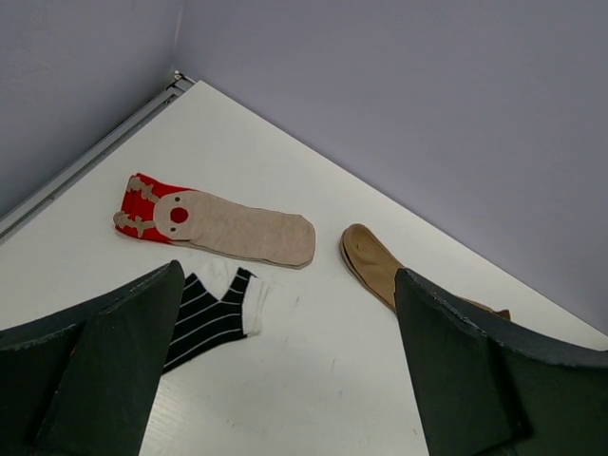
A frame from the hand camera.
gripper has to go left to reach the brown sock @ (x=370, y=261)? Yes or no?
no
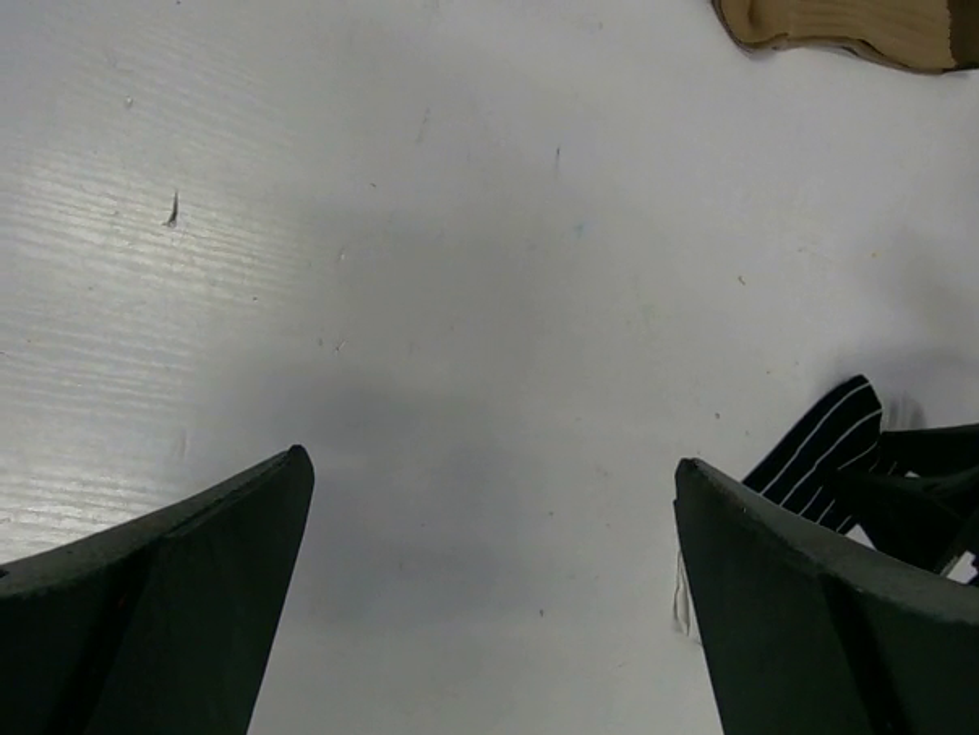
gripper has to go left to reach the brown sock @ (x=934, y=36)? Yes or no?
no
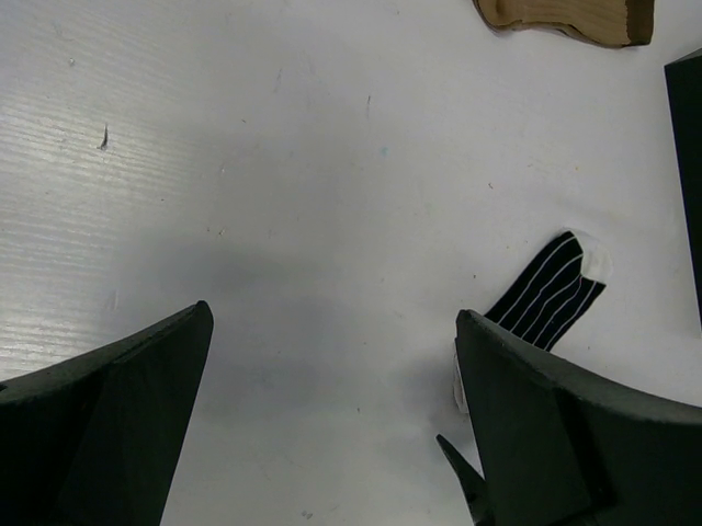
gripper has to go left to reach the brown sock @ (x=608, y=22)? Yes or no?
no
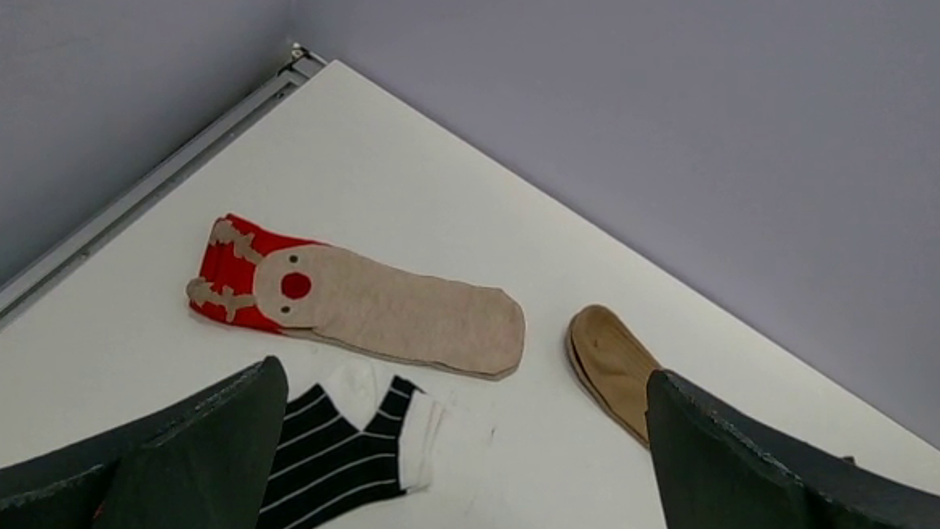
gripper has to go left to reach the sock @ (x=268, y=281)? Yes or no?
yes
